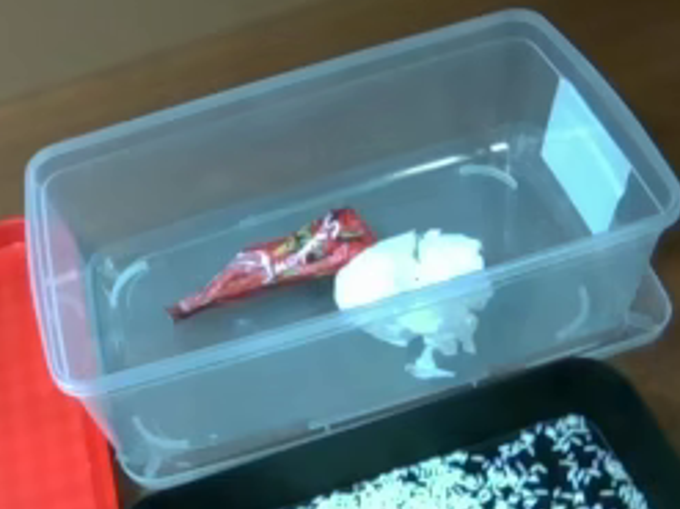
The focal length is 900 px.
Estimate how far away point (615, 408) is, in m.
0.452
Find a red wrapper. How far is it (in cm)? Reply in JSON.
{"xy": [301, 257], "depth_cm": 55.1}
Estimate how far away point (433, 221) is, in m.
0.563
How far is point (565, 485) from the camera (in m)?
0.451
